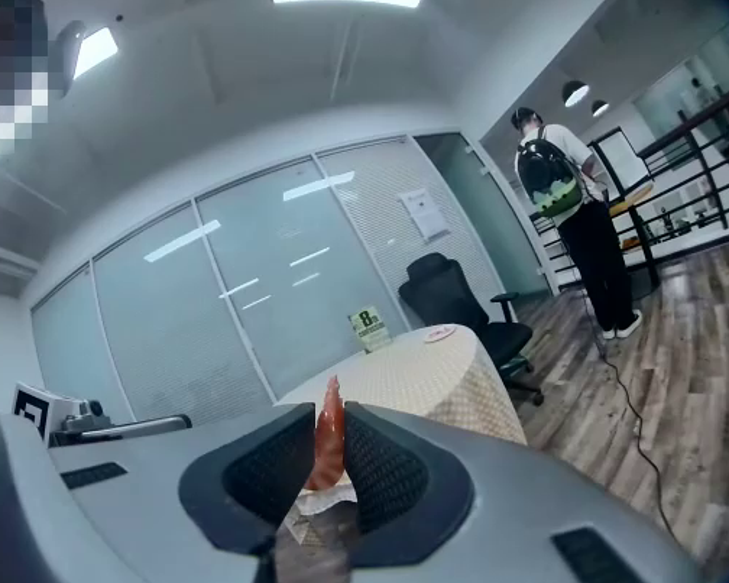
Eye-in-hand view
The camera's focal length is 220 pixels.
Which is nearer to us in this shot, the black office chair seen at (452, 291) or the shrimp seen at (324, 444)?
the shrimp
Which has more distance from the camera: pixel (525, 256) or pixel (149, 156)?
pixel (525, 256)
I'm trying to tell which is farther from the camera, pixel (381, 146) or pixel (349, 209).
pixel (381, 146)
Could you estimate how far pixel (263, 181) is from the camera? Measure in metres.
1.57 m
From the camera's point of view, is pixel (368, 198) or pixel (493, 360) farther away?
pixel (368, 198)
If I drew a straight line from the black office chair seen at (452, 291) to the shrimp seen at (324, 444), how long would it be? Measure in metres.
1.65 m
